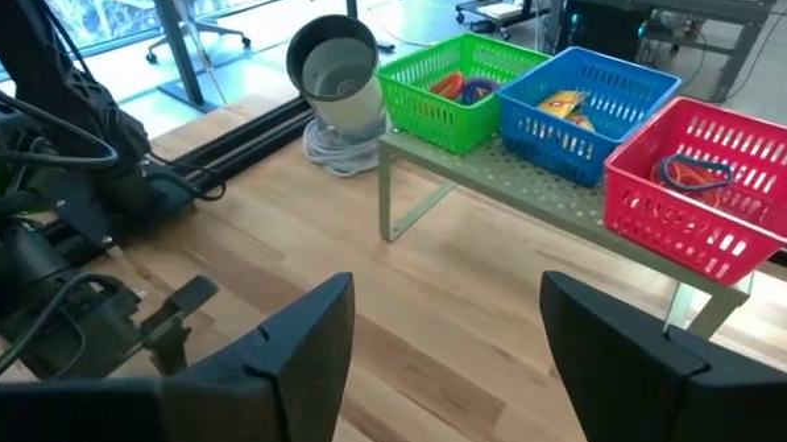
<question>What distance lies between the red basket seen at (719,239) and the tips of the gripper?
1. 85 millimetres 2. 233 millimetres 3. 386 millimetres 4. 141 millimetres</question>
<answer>2</answer>
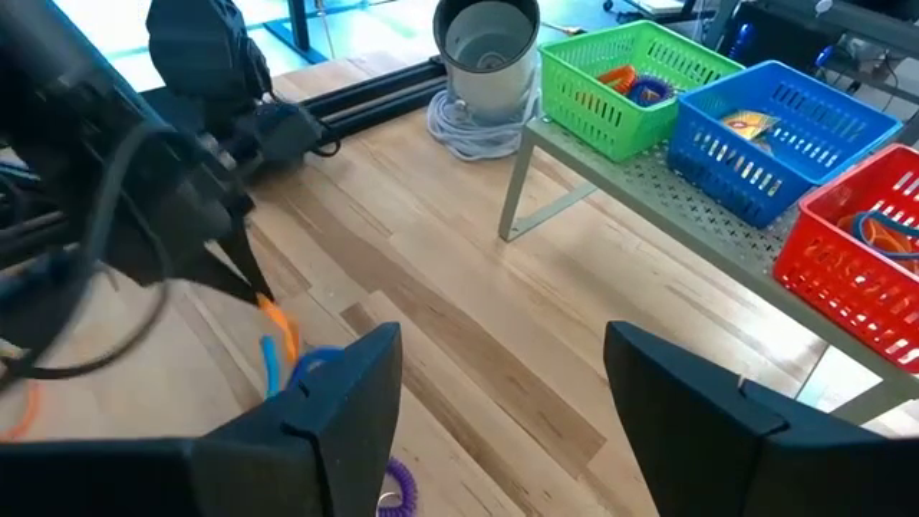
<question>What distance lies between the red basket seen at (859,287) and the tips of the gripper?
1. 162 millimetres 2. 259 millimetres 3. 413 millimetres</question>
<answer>2</answer>
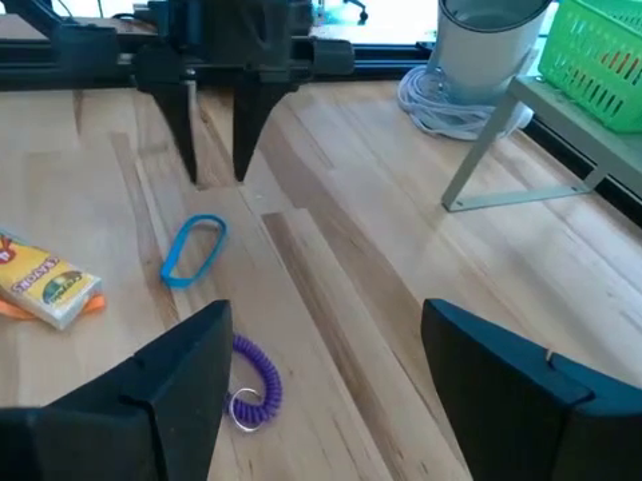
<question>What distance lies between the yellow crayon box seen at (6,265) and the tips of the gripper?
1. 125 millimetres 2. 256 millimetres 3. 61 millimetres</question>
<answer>2</answer>
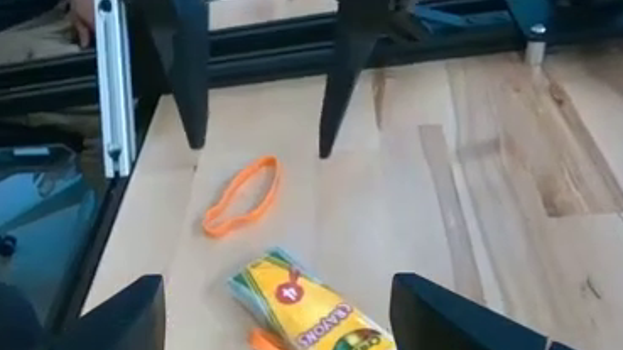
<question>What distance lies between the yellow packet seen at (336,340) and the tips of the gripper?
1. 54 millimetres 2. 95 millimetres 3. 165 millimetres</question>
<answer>3</answer>
